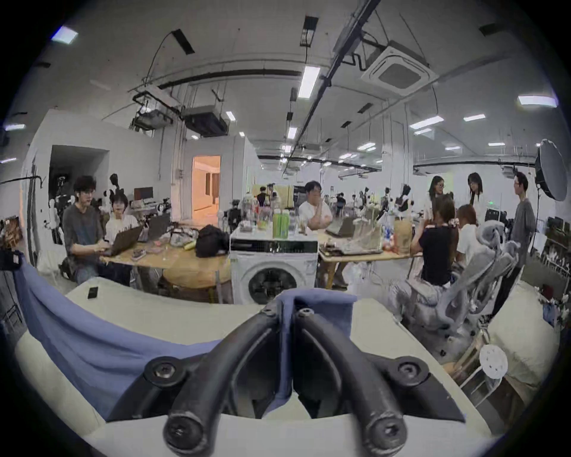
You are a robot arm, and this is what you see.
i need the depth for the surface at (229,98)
Approximately 524.5 cm.

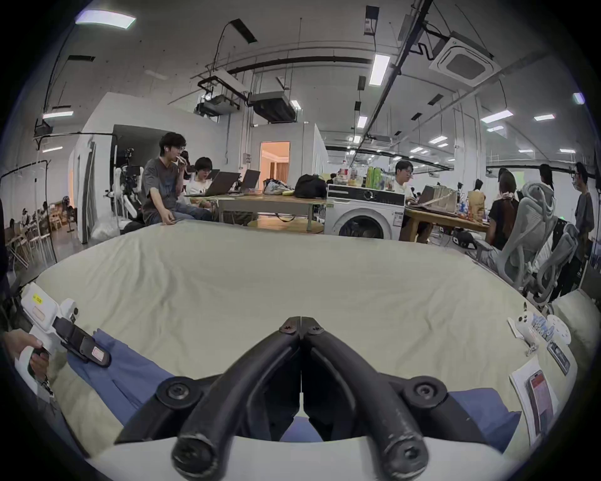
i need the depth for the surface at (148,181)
Approximately 106.1 cm.

